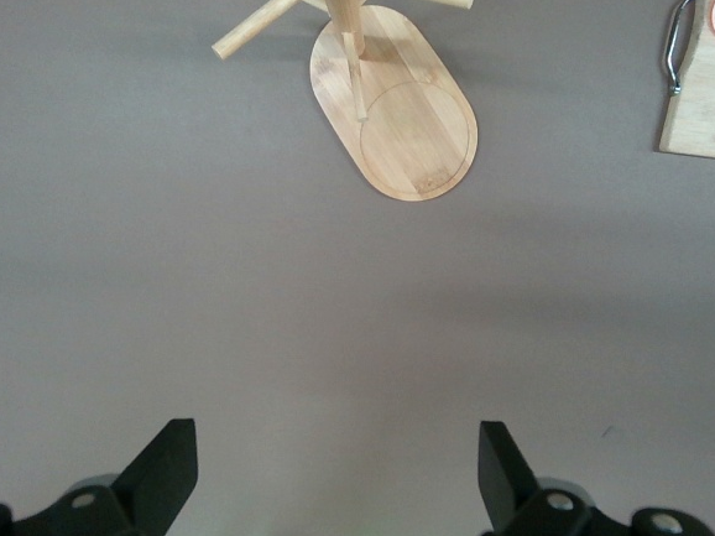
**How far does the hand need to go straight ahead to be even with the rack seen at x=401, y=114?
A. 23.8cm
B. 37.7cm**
B.

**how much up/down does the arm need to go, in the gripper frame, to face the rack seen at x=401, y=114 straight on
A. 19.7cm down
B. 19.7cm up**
B.

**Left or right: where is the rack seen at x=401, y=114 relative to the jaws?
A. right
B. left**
A.

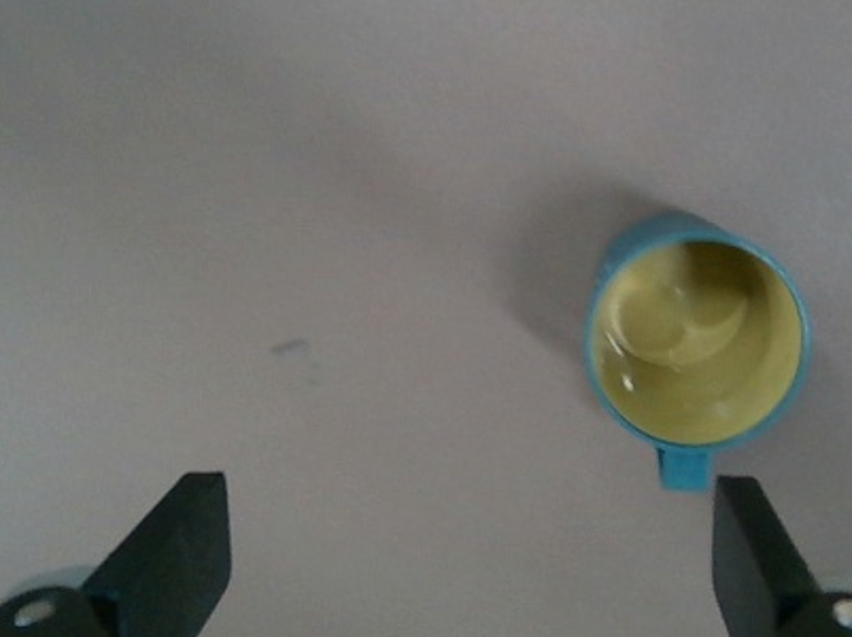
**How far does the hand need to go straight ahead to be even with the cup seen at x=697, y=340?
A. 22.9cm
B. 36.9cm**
A.

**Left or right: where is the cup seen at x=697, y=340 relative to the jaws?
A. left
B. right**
B.

